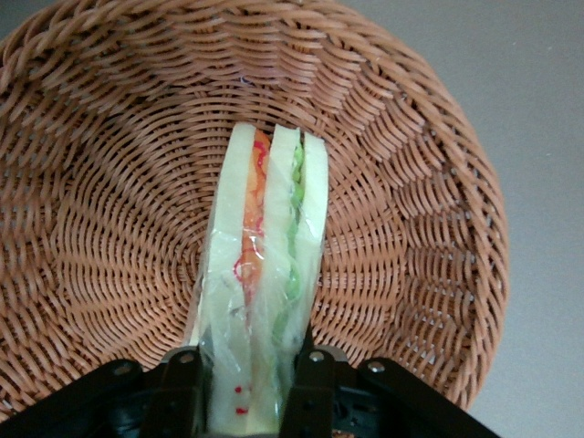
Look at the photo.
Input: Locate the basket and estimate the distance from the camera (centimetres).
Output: 110,164, 20.3 centimetres
